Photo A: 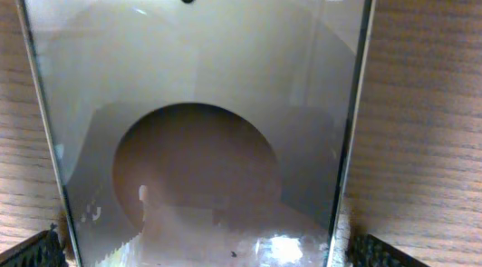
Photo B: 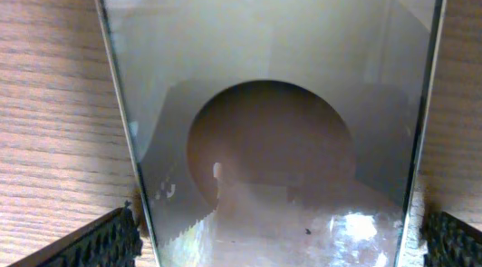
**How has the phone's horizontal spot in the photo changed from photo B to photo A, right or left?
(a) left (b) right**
(a) left

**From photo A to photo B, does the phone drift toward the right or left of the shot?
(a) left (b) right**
(b) right

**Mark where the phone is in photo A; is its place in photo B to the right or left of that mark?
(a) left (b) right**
(b) right

